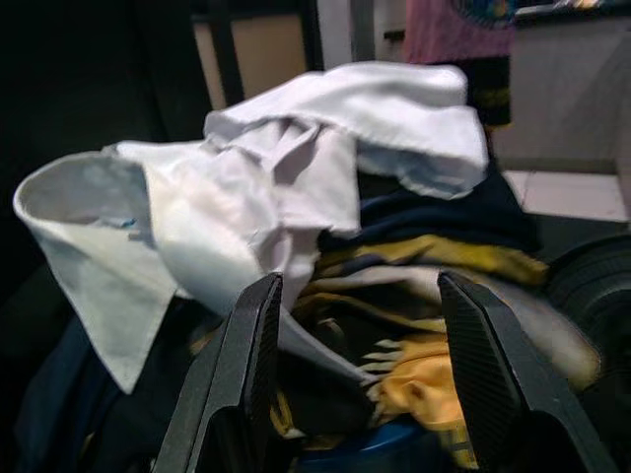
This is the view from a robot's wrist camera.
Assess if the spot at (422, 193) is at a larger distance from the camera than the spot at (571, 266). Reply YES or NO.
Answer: NO
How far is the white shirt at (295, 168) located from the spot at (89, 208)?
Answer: 131 mm
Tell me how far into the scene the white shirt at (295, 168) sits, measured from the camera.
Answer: 224 mm
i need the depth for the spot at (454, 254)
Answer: 218 mm
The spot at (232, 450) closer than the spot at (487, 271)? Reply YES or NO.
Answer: YES
